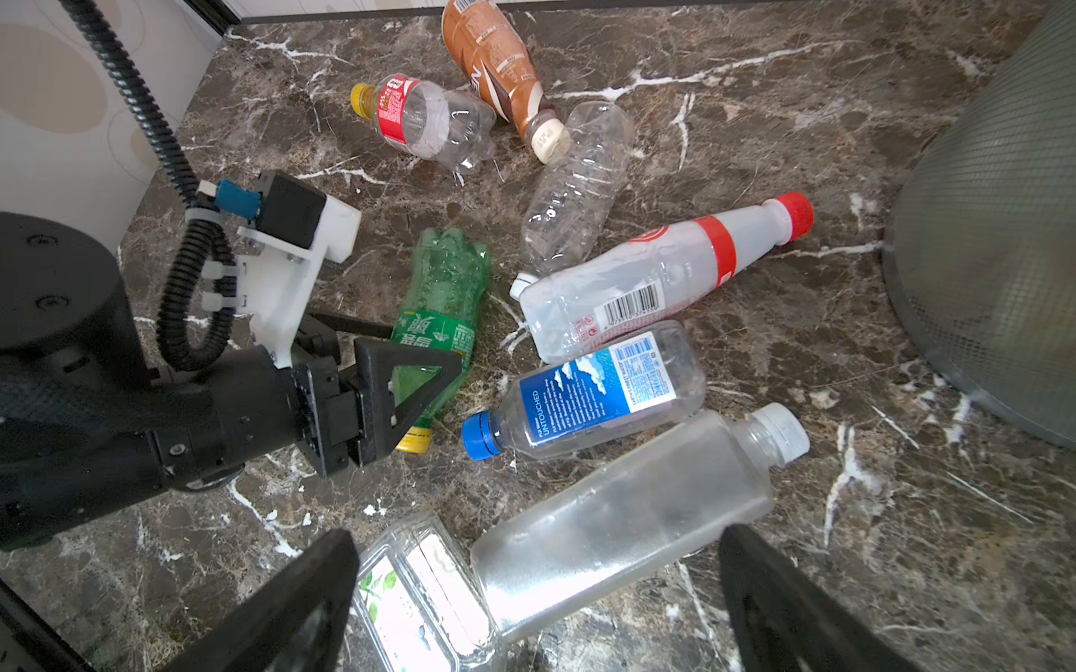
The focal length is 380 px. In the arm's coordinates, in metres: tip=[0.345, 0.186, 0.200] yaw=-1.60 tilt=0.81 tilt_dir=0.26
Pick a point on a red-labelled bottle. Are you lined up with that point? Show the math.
Red-labelled bottle: at (419, 116)
Spot straight below the gripper: (599, 496)
Error right in the picture ≈ -0.140 m
Error up in the picture ≈ 0.289 m
Picture right, in the arm's axes = (cos(yaw), sin(yaw)) = (cos(-1.60), sin(-1.60)) = (-0.029, -1.000)
Picture up, in the arm's axes = (-sin(yaw), cos(yaw)) = (1.000, -0.029)
Move = error right × picture right + error up × picture up = -0.140 × (-0.029, -1.000) + 0.289 × (1.000, -0.029) = (0.293, 0.132) m
New position = tip + move = (0.345, 0.186) + (0.293, 0.132) = (0.638, 0.318) m
Distance to move = √(0.293² + 0.132²) = 0.321 m
Lined up (within 0.02 m)? 0.321 ≥ 0.02, so no
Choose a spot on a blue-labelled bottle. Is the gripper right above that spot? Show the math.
Blue-labelled bottle: at (594, 390)
Spot straight below the gripper: (599, 496)
Error right in the picture ≈ 0.000 m
Error up in the picture ≈ 0.057 m
Picture right, in the arm's axes = (cos(yaw), sin(yaw)) = (cos(-1.60), sin(-1.60)) = (-0.029, -1.000)
Picture up, in the arm's axes = (-sin(yaw), cos(yaw)) = (1.000, -0.029)
Move = error right × picture right + error up × picture up = 0.000 × (-0.029, -1.000) + 0.057 × (1.000, -0.029) = (0.057, -0.002) m
New position = tip + move = (0.345, 0.186) + (0.057, -0.002) = (0.402, 0.184) m
Distance to move = √(0.057² + (-0.002)²) = 0.057 m
Lined up (within 0.02 m)? 0.057 ≥ 0.02, so no
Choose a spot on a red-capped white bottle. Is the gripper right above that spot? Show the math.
Red-capped white bottle: at (657, 279)
Spot straight below the gripper: (599, 496)
Error right in the picture ≈ 0.043 m
Error up in the picture ≈ 0.121 m
Picture right, in the arm's axes = (cos(yaw), sin(yaw)) = (cos(-1.60), sin(-1.60)) = (-0.029, -1.000)
Picture up, in the arm's axes = (-sin(yaw), cos(yaw)) = (1.000, -0.029)
Move = error right × picture right + error up × picture up = 0.043 × (-0.029, -1.000) + 0.121 × (1.000, -0.029) = (0.120, -0.047) m
New position = tip + move = (0.345, 0.186) + (0.120, -0.047) = (0.465, 0.139) m
Distance to move = √(0.120² + (-0.047)²) = 0.129 m
Lined up (within 0.02 m)? 0.129 ≥ 0.02, so no
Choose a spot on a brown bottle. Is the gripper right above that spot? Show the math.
Brown bottle: at (495, 57)
Spot straight below the gripper: (599, 496)
Error right in the picture ≈ -0.071 m
Error up in the picture ≈ 0.327 m
Picture right, in the arm's axes = (cos(yaw), sin(yaw)) = (cos(-1.60), sin(-1.60)) = (-0.029, -1.000)
Picture up, in the arm's axes = (-sin(yaw), cos(yaw)) = (1.000, -0.029)
Move = error right × picture right + error up × picture up = -0.071 × (-0.029, -1.000) + 0.327 × (1.000, -0.029) = (0.329, 0.062) m
New position = tip + move = (0.345, 0.186) + (0.329, 0.062) = (0.674, 0.248) m
Distance to move = √(0.329² + 0.062²) = 0.335 m
Lined up (within 0.02 m)? 0.335 ≥ 0.02, so no
